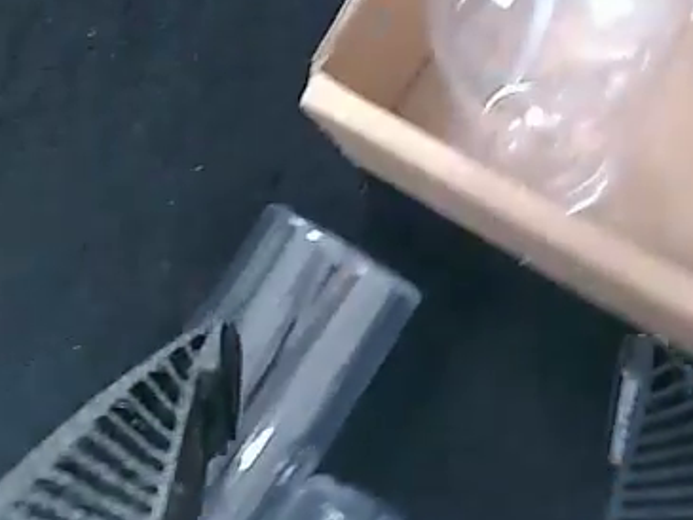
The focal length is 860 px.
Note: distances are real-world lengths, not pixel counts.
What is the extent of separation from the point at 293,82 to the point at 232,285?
59mm

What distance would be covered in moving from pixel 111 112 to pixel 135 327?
0.063 metres

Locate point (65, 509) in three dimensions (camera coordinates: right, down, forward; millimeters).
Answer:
(-28, 25, 86)

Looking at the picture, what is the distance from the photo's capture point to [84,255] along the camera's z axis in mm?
240

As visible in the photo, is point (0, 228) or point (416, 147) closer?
point (416, 147)

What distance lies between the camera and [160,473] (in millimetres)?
93

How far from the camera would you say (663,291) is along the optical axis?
15.7cm

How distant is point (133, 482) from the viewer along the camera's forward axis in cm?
9.1

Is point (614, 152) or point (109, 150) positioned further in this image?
point (109, 150)

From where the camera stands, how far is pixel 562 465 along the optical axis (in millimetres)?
205

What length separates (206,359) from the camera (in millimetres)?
114

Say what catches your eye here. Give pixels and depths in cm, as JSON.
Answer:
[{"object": "box", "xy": [581, 260], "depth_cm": 16.6}]

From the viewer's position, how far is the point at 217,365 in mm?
115

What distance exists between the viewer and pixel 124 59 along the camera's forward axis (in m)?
0.247

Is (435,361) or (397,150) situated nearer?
(397,150)

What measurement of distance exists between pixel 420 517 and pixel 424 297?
0.053 metres

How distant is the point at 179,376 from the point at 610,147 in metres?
0.139

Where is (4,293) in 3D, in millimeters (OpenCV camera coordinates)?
(-97, 9, 243)
